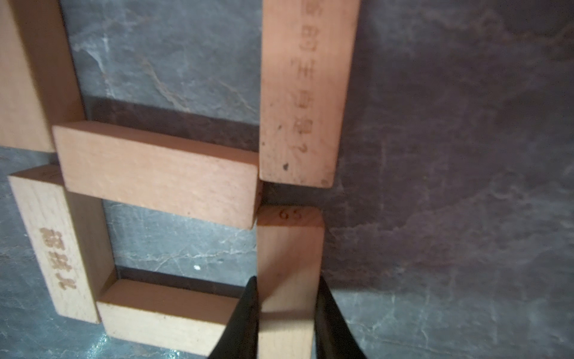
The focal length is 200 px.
Prompt: fingertips to the light-tan wooden plank @ 289,245 under 0.02 m?
Response: no

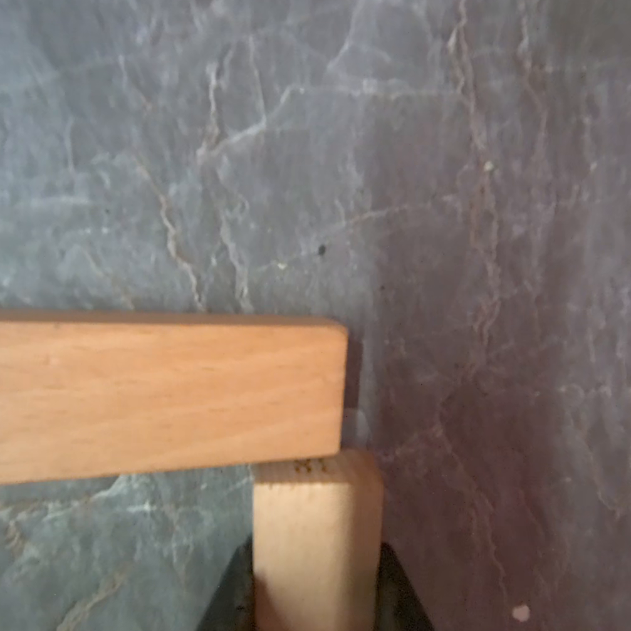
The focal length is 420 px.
Prompt: fingertips to the tan building block @ 316,511 under 0.012 m?
Response: no

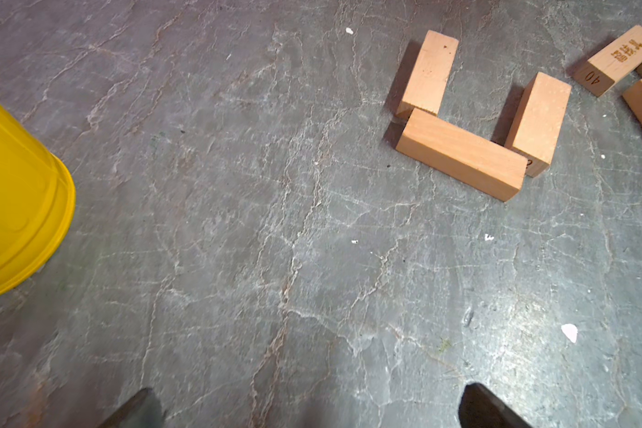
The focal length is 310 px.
Prompt: fingertips to the blocks @ 462,153 under 0.4 m?
Response: yes

